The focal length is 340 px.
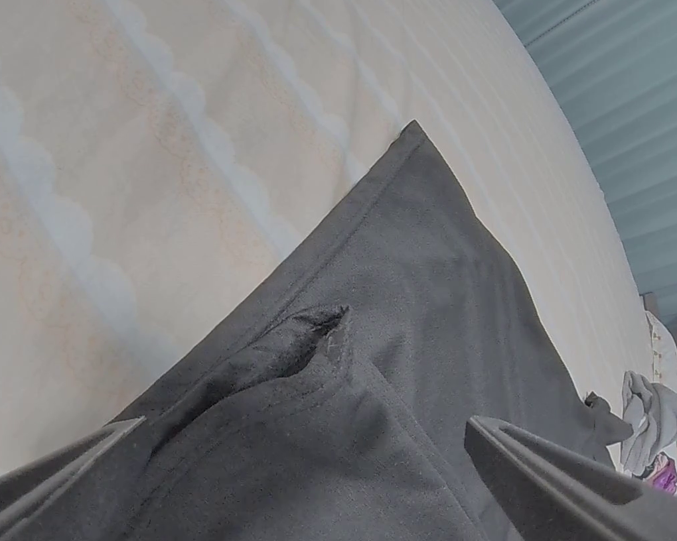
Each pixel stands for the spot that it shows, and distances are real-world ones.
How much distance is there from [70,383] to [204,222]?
0.266 ft

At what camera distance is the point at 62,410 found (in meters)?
0.089

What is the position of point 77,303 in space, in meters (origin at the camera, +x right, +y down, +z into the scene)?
(-0.090, 0.012, 0.099)

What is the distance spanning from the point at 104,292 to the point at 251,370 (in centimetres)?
6.2

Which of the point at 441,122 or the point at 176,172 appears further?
the point at 441,122

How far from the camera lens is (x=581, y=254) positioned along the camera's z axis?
0.542 meters

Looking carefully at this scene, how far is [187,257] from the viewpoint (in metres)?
0.129

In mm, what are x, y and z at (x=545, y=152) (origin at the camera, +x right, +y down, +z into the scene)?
(385, -214, 569)

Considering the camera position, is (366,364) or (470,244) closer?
(366,364)

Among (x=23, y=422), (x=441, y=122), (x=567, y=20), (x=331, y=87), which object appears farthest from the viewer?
(x=567, y=20)

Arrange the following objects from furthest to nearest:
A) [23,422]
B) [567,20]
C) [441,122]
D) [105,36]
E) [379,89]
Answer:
[567,20] > [441,122] > [379,89] > [105,36] > [23,422]

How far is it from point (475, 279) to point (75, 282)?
24.2 cm

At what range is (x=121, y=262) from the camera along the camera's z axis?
0.368 feet

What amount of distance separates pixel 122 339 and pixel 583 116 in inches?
67.06

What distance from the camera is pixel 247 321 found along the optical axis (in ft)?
0.449

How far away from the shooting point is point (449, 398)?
0.660ft

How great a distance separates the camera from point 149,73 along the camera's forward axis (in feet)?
0.437

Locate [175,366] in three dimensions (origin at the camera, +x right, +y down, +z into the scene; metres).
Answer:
(-0.058, 0.035, 0.114)

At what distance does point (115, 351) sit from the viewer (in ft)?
0.343

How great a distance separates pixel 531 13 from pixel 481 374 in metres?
1.560

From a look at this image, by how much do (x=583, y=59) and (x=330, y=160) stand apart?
1.545 m

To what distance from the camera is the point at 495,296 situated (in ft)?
0.858

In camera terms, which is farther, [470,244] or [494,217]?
[494,217]
